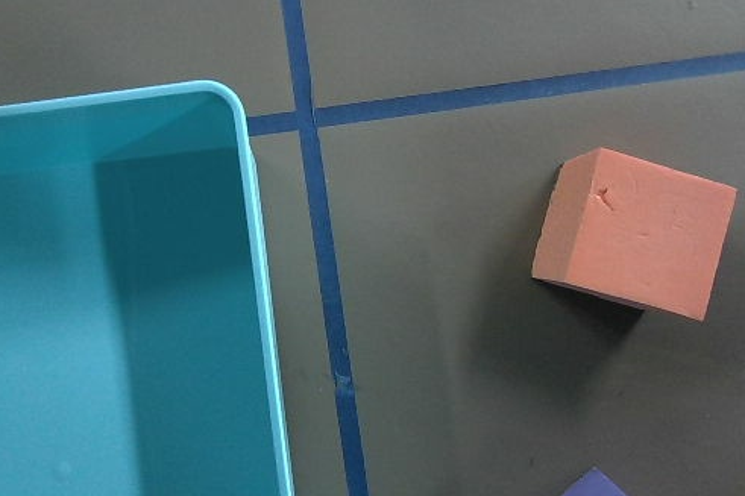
depth of the orange cube at [633, 235]: 30.5 cm
object width the orange cube at [633, 235]: 7.8 cm
